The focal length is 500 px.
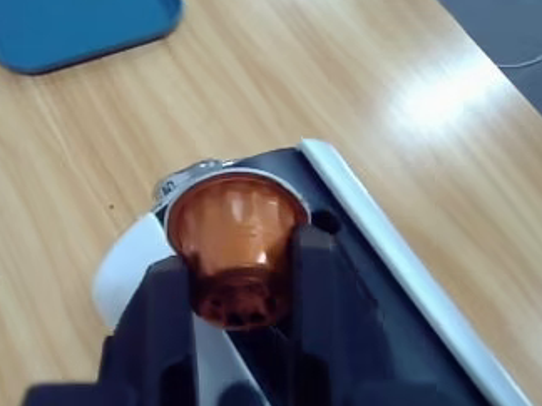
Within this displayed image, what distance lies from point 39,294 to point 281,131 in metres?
0.23

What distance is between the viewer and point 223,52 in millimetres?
453

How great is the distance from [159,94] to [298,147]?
29.2cm

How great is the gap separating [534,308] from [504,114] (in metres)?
0.18

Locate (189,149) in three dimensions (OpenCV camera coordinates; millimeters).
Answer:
(-65, -42, 403)

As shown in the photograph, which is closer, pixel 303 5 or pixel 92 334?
pixel 92 334

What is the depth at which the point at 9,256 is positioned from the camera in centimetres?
33.8

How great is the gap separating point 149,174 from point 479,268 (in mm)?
266

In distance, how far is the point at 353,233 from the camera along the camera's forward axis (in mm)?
147

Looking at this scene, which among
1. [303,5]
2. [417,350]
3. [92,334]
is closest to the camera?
[417,350]

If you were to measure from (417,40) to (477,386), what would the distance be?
420 millimetres

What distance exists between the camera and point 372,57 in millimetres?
476

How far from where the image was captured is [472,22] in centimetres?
166.8

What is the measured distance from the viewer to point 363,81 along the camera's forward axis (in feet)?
1.52

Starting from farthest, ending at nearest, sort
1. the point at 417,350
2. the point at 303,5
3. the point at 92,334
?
the point at 303,5 → the point at 92,334 → the point at 417,350

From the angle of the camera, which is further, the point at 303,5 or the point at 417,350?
the point at 303,5

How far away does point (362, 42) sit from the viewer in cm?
48.2

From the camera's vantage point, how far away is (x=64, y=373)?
30.8 cm

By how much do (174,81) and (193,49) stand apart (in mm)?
38

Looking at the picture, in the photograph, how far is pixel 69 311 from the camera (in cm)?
32.7

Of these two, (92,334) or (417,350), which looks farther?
(92,334)

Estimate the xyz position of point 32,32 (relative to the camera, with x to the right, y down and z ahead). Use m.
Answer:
(-0.201, -0.143, 0.428)

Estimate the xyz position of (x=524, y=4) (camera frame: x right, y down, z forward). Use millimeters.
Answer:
(808, -630, 1742)
